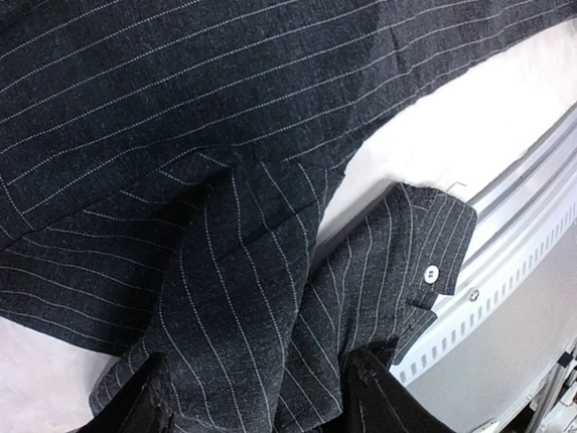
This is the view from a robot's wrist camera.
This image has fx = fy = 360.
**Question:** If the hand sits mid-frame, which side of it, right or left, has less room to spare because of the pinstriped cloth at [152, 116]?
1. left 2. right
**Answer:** 1. left

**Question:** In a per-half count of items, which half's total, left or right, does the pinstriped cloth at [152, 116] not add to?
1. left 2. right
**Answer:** 2. right

